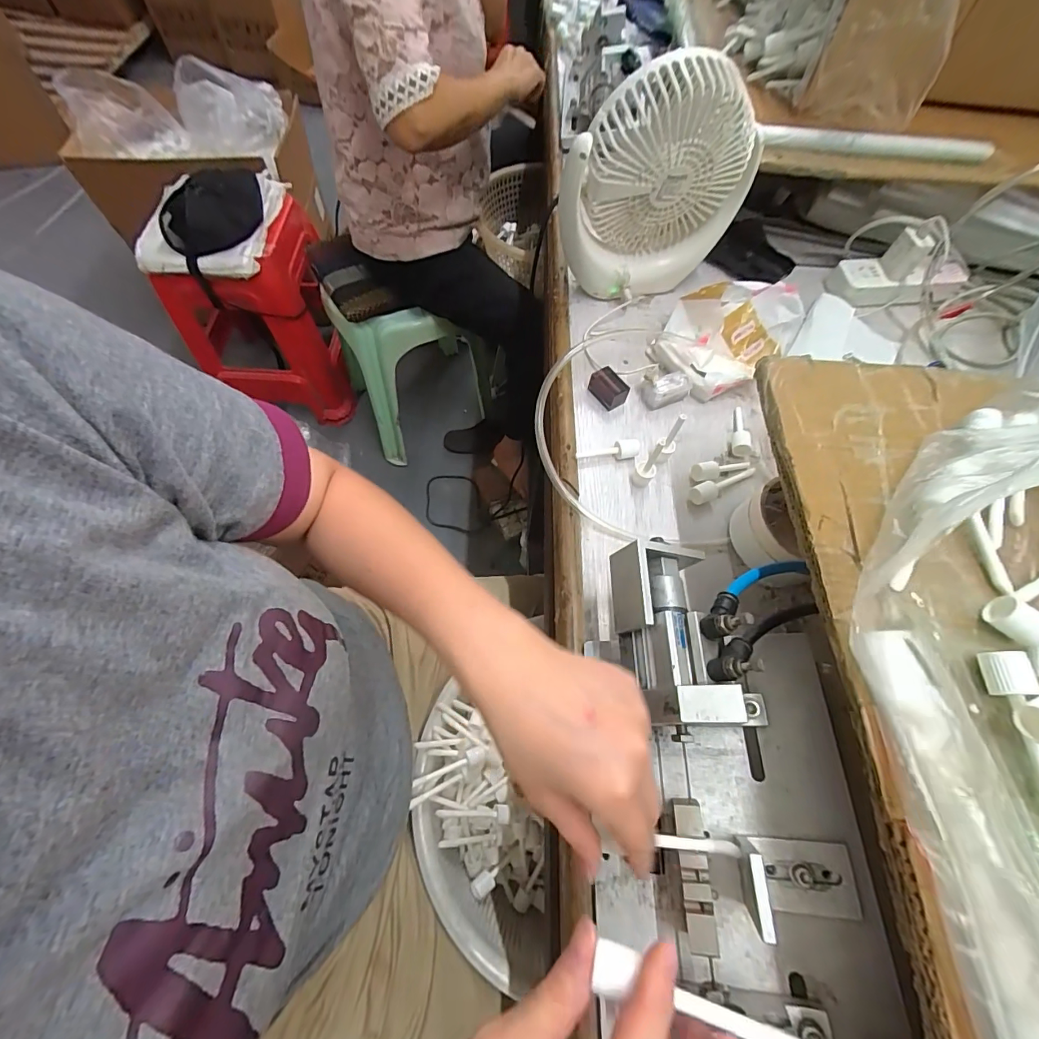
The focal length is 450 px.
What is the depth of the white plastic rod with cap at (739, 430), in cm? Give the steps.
Opposite edges: (741, 407), (741, 458)
Physical size ≈ 5.4 cm
Apparent size = 458 - 407 = 51 px
Depth = focal length × physical size / apparent size = 450 × 5.4 / 51 = 47.6 cm
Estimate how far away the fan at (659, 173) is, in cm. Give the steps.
Opposite edges: (739, 73), (575, 280)
Physical size ≈ 28.1 cm
Apparent size = √((739 - 575)² + (280 - 73)²) = 264 px
Depth = focal length × physical size / apparent size = 450 × 28.1 / 264 = 47.9 cm
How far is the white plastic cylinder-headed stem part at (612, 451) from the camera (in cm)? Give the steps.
Opposite edges: (577, 453), (640, 448)
Physical size ≈ 6.4 cm
Apparent size = √((640 - 577)² + (453 - 448)²) = 63 px
Depth = focal length × physical size / apparent size = 450 × 6.4 / 63 = 45.7 cm
